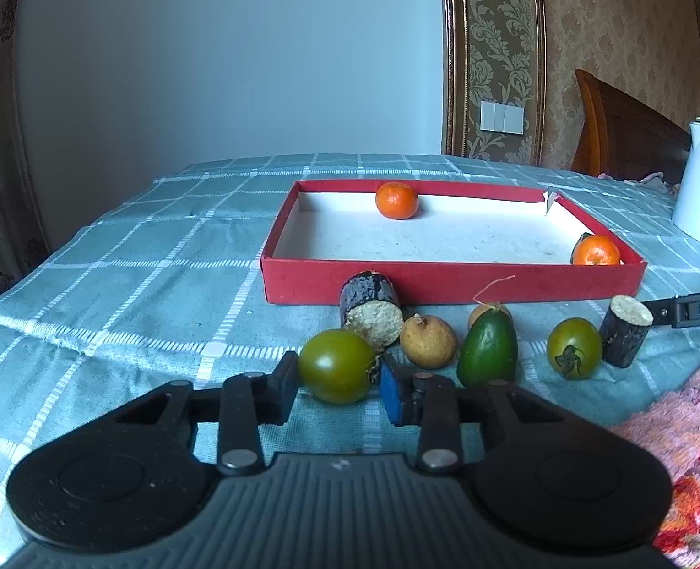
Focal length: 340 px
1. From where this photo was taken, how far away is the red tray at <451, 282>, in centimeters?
20.8 cm.
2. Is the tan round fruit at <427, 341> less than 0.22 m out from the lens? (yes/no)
yes
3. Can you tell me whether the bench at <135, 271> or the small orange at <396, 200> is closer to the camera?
The bench, I think.
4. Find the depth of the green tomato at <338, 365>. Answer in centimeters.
Roughly 14.1 cm.
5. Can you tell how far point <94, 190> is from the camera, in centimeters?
Maybe 73.7 cm.
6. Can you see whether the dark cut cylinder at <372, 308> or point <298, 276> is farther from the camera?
Point <298, 276>, by depth.
